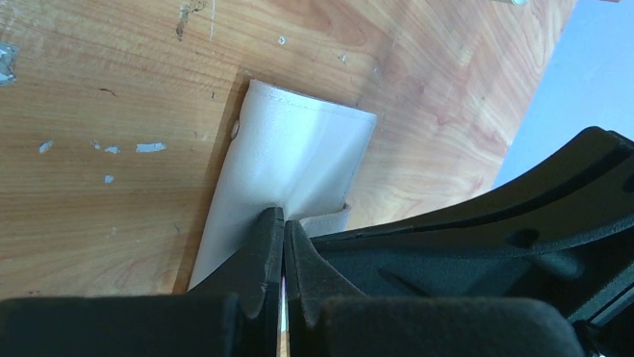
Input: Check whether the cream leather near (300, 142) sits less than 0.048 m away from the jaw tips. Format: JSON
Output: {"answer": true}
